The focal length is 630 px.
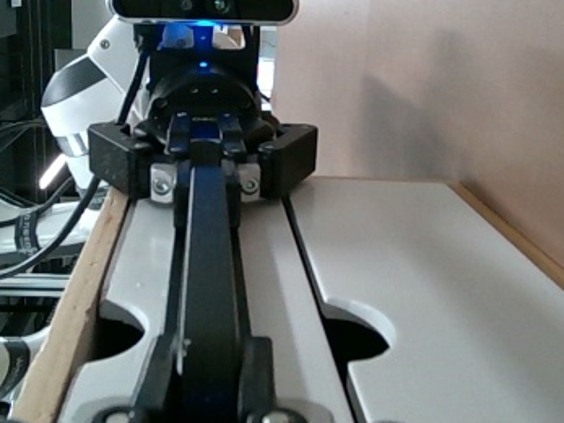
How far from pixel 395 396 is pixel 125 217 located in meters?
0.168

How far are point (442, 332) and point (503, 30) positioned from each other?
178 millimetres

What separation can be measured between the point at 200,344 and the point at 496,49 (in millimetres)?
247

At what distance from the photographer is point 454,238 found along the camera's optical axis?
0.935 ft

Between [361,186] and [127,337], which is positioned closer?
[127,337]

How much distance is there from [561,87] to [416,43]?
0.194m

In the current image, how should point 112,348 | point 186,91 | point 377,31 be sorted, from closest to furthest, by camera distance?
point 112,348, point 186,91, point 377,31

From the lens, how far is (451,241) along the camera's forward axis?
11.14 inches

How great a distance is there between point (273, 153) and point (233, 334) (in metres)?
0.163

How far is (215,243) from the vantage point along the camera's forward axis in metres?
0.197

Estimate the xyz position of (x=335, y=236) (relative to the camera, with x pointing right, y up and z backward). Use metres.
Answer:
(0.023, -0.011, -0.282)

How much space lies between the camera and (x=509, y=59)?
1.017 ft

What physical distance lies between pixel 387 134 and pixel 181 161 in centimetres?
26.4

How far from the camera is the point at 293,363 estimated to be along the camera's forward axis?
0.191 meters

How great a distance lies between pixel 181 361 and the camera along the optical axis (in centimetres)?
14.5

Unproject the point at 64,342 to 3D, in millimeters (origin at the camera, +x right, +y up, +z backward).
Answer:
(-69, -41, -200)

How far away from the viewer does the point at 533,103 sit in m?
0.287

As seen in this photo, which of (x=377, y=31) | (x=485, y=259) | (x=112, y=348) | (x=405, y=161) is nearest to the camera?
(x=112, y=348)

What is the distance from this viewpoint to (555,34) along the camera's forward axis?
10.53 inches

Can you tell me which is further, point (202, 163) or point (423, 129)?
point (423, 129)

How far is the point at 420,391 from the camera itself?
7.12 inches

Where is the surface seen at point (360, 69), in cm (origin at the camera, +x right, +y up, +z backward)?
(7.5, 13.8, -60.1)

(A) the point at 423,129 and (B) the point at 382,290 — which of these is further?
(A) the point at 423,129
